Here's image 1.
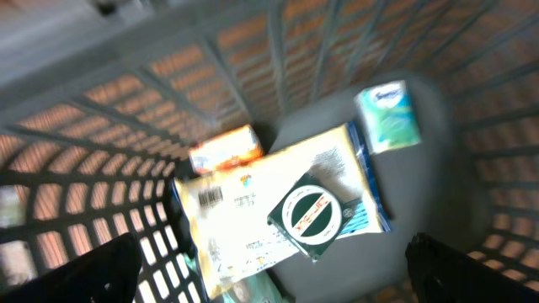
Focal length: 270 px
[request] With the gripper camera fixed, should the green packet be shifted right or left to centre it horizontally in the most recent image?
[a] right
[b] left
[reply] [b] left
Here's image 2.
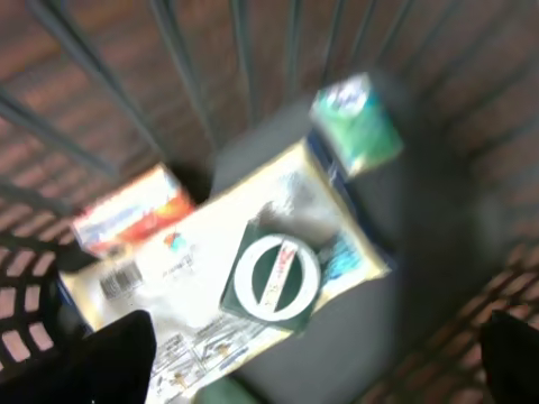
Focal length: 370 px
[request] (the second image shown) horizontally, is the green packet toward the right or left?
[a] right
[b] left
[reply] [a] right
